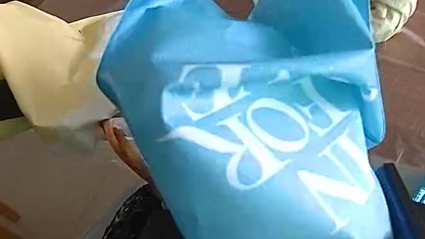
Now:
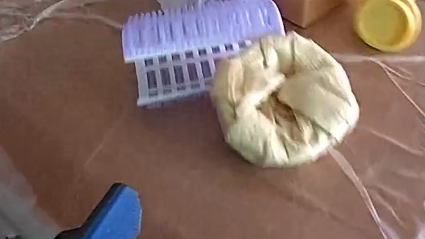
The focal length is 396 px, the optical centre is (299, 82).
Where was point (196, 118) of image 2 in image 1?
hidden
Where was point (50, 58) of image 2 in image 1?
hidden
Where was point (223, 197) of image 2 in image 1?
hidden
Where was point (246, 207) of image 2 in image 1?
hidden
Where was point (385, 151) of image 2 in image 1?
out of view
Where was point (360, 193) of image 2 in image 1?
out of view
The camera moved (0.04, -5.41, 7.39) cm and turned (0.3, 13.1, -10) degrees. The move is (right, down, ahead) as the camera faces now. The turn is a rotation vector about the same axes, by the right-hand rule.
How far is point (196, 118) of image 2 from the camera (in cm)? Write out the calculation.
In image 1: hidden, so can't triangulate
Depth ≈ 18.0 cm
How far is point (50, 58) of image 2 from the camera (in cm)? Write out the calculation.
In image 1: hidden, so can't triangulate
Depth ≈ 19.5 cm
